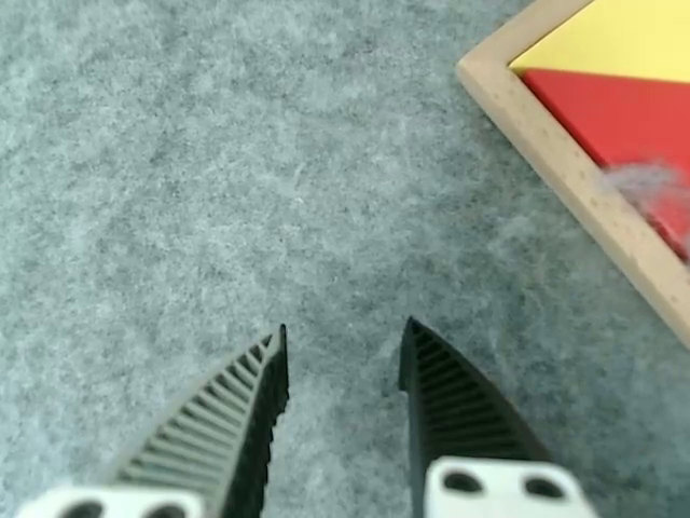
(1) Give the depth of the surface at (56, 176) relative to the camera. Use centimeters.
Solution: 16.0
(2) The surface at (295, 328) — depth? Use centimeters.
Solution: 14.5
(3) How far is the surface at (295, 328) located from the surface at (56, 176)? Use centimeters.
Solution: 9.4
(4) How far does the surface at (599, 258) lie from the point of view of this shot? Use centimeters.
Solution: 13.7
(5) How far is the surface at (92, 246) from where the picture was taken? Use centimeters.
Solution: 15.5
